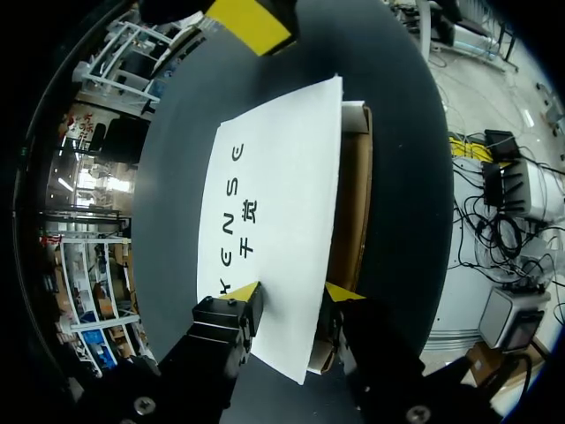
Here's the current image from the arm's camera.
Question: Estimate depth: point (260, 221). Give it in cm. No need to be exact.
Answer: 12 cm

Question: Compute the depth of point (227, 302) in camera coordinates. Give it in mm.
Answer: 86 mm

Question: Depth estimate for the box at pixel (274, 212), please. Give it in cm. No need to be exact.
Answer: 12 cm

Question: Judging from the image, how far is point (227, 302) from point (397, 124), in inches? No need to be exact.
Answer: 7 in

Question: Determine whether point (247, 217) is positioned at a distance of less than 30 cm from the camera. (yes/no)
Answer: Yes

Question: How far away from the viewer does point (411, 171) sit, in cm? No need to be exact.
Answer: 12 cm

